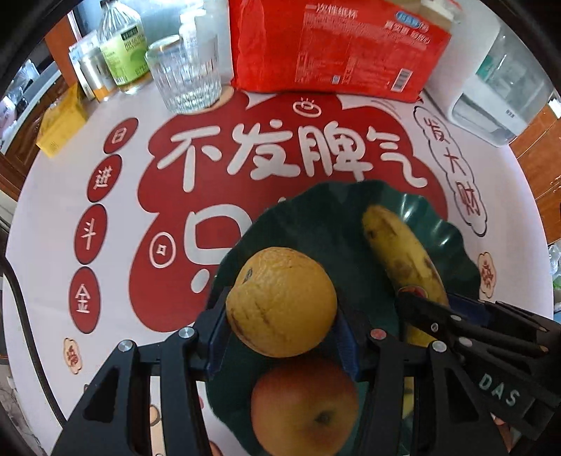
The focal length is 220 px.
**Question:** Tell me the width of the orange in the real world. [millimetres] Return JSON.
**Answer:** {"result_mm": 48}

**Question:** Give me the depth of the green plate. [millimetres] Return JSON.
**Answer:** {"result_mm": 148}

